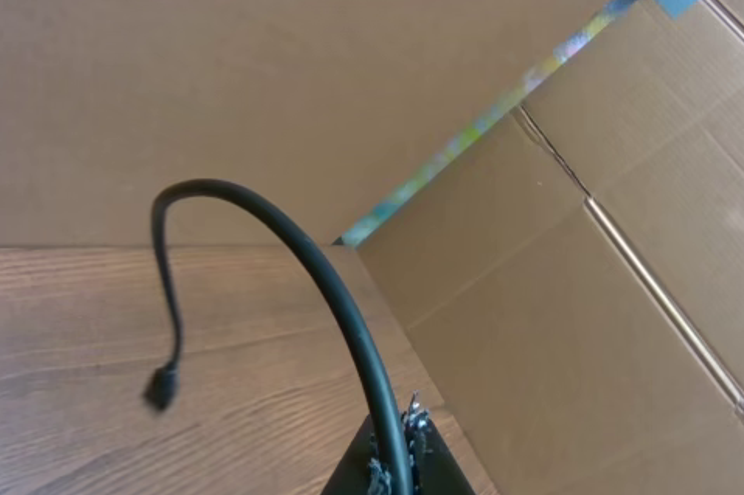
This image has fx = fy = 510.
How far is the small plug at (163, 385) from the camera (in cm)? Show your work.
Physical size: about 5.3 cm
Edges: (153, 407), (172, 366)
Size in pixels = sqrt((172 - 153)^2 + (407 - 366)^2) = 45 px
Depth = focal length * physical size / size in pixels = 510 * 5.3 / 45 = 60.1 cm
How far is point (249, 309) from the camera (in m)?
0.76
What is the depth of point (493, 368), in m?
0.95
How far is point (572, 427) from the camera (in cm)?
87.3
